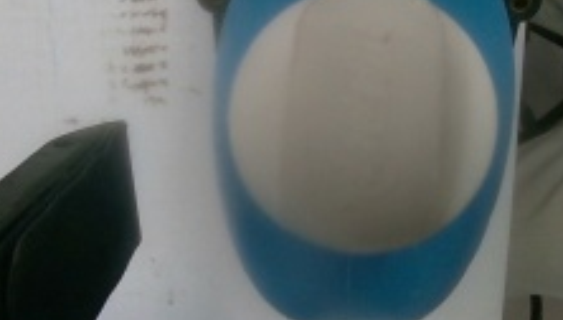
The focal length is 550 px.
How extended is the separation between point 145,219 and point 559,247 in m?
0.346

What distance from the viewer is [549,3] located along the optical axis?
0.478 metres

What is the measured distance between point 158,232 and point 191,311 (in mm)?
59

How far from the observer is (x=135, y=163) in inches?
14.65

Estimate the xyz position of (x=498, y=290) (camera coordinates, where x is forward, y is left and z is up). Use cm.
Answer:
(35.4, -14.1, -8.5)

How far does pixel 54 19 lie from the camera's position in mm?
362

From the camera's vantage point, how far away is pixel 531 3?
119 mm

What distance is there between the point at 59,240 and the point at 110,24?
0.308 meters

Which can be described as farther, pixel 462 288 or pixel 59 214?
pixel 462 288

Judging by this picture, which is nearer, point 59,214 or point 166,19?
point 59,214

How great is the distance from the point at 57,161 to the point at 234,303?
312mm

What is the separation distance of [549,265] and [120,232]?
0.470m

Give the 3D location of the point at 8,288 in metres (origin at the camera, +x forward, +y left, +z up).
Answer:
(0.066, 0.031, -0.015)

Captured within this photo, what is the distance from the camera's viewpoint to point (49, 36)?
36.5 cm

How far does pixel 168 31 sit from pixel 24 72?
103 millimetres

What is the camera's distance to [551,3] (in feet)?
1.562

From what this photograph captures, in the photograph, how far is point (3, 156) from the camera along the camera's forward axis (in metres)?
0.385

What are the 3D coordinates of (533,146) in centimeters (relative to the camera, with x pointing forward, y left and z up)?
(51.1, -24.1, 1.3)

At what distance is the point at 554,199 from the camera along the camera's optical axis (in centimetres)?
47.1

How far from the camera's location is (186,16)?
13.77 inches
